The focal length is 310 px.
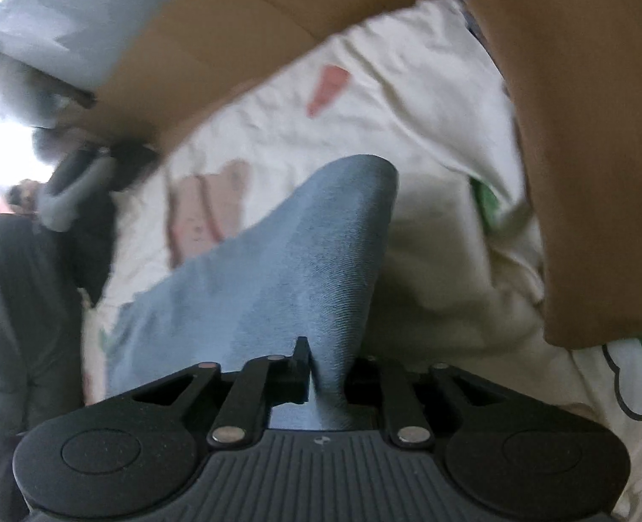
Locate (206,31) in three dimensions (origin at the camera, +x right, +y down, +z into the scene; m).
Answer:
(-0.177, -0.355, 0.366)

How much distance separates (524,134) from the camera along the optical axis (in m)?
0.125

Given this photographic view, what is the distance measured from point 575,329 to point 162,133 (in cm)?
85.3

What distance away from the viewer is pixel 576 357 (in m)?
0.142

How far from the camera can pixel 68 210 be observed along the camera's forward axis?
1.836 ft

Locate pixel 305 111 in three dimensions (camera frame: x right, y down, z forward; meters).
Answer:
(-0.018, -0.176, 0.340)

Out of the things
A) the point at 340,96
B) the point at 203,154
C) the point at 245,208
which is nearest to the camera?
the point at 340,96

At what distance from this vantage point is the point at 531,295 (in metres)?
0.162

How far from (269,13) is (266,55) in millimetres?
88

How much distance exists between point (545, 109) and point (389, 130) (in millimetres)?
165

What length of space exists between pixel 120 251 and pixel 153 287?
0.272 m

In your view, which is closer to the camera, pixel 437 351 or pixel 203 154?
pixel 437 351

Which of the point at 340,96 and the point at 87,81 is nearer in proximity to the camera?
the point at 340,96

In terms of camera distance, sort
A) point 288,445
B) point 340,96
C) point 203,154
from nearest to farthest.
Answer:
1. point 288,445
2. point 340,96
3. point 203,154

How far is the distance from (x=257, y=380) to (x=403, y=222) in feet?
0.587

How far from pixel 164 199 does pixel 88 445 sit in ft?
1.744

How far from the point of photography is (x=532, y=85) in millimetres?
112

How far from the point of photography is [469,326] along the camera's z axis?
0.183 metres

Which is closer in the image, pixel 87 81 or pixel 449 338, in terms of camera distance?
pixel 449 338

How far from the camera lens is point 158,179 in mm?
545

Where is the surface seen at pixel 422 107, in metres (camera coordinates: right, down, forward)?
(0.090, -0.136, 0.245)

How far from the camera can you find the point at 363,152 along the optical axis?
0.902 feet

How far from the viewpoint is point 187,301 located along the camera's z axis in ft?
1.047
